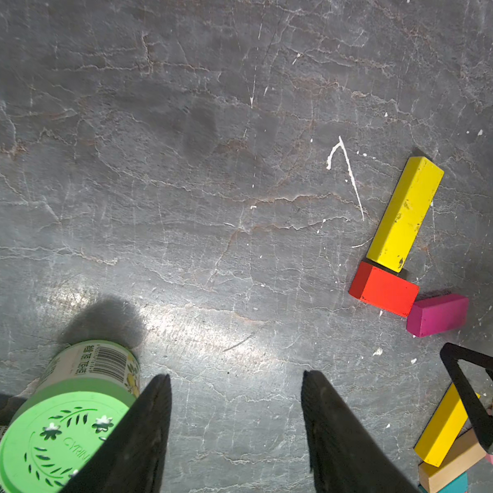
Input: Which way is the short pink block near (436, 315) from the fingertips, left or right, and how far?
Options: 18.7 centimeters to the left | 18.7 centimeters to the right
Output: 18.7 centimeters to the right
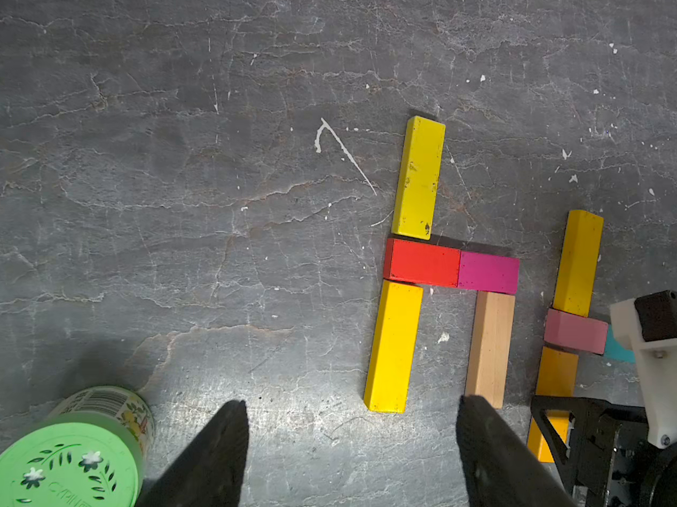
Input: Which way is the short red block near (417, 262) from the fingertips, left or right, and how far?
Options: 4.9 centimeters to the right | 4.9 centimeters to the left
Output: 4.9 centimeters to the right
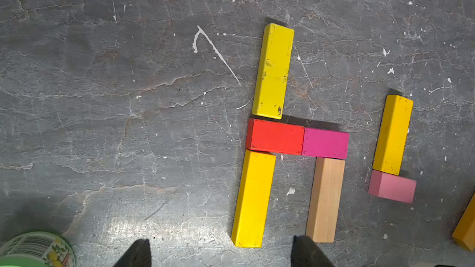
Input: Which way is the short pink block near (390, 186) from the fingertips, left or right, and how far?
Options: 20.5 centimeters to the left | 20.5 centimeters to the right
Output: 20.5 centimeters to the right
